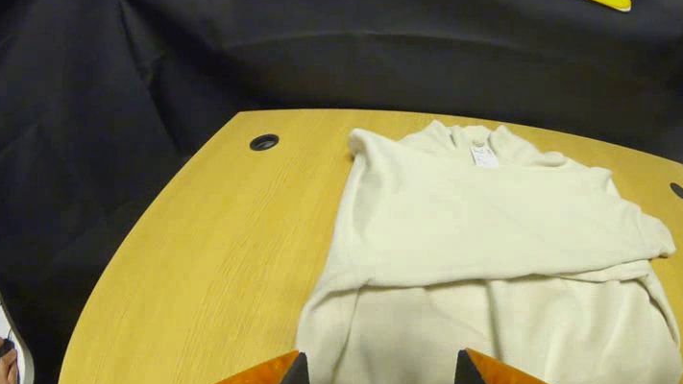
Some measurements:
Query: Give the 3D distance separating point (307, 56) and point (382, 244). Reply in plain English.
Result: Estimated: 39.7 centimeters.
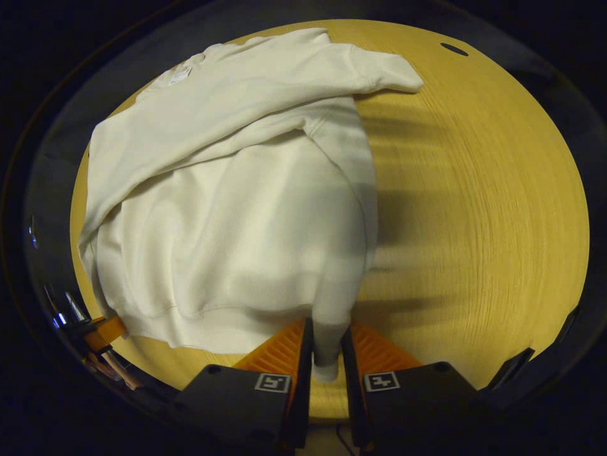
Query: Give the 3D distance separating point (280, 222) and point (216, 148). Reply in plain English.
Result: Estimated: 8.9 centimeters.
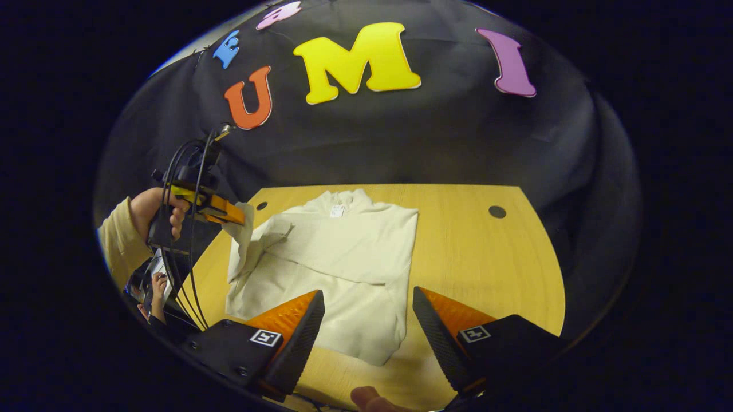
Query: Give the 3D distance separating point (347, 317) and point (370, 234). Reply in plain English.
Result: Estimated: 23.8 centimeters.
